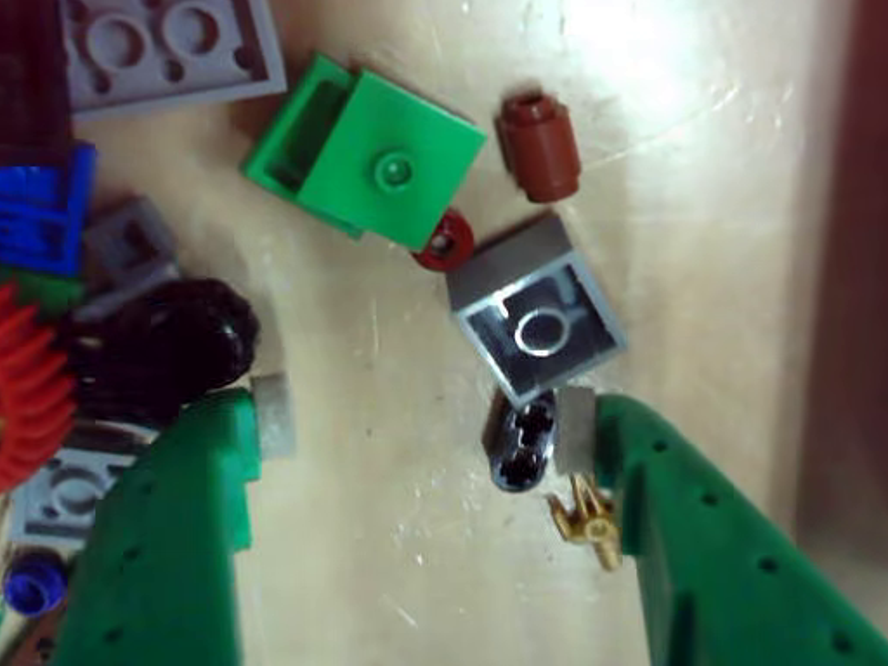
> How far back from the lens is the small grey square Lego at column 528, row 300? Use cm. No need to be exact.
The small grey square Lego at column 528, row 300 sits about 12cm away.
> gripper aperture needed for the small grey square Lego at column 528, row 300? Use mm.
Best guess: 26mm.
